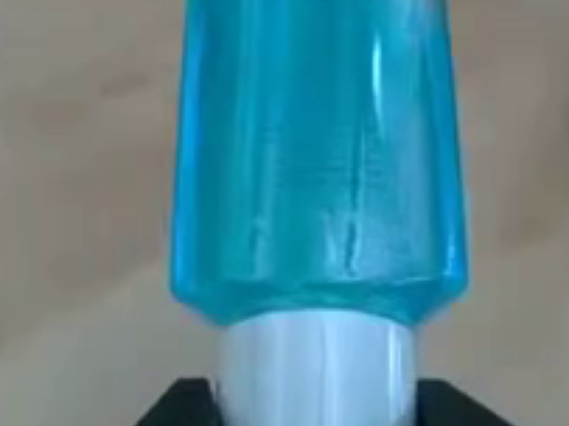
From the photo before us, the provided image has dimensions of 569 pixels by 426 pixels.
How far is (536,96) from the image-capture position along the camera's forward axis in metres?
0.251

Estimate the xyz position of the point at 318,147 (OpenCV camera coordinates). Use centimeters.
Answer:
(0.3, -0.7, 10.0)

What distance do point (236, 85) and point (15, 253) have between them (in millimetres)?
84

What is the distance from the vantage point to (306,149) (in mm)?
99

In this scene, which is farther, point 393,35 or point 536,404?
point 536,404

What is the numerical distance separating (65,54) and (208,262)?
12.3 cm

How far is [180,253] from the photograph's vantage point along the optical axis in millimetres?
101

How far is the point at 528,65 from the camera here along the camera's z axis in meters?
0.259

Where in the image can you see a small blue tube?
(315, 96)

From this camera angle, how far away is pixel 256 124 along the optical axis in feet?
0.332

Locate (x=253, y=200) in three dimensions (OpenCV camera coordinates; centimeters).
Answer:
(-0.3, -0.1, 9.8)

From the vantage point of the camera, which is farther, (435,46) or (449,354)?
(449,354)

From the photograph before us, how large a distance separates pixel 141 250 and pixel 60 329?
25 millimetres

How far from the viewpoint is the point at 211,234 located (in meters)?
0.098

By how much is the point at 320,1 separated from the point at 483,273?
11.5cm

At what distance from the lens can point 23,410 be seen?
0.152 metres

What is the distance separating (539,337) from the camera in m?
0.201
